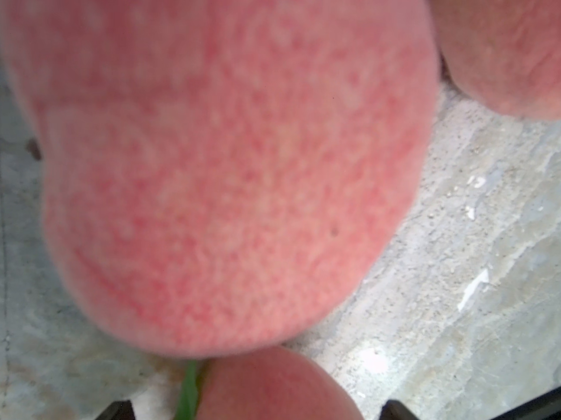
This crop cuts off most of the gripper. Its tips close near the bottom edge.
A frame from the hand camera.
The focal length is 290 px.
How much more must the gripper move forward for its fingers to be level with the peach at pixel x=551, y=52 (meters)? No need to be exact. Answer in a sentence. Along the tool axis, the peach at pixel x=551, y=52 sits beyond the tool tip by 0.02 m.
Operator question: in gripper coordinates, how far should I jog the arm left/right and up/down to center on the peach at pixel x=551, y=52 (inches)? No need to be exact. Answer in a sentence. The alignment correction needed for the peach at pixel x=551, y=52 in the end effector's frame is 3 in right and 4 in up.
